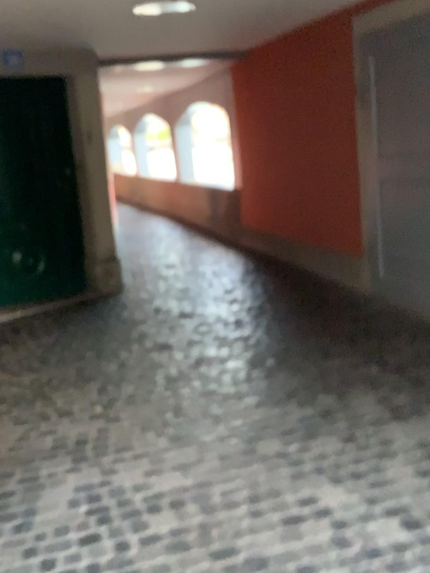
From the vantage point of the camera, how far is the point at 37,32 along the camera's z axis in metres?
4.59

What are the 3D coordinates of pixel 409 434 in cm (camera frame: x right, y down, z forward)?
(86, 65, 316)

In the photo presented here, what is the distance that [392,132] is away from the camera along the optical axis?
15.6 feet

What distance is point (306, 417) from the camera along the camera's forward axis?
3.41 meters

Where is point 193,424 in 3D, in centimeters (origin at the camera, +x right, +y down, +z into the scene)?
(-10, 66, 341)

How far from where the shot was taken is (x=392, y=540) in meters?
2.39

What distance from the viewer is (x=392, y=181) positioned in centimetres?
484

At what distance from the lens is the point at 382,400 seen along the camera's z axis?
11.6ft

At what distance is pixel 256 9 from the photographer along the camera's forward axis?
14.9 ft

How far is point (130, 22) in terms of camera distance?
4.59 meters

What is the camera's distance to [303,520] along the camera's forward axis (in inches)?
99.9

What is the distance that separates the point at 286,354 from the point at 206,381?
623 mm

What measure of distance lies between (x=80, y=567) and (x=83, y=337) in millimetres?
2642

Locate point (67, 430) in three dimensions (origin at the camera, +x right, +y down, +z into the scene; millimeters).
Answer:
(-705, 688, 3417)
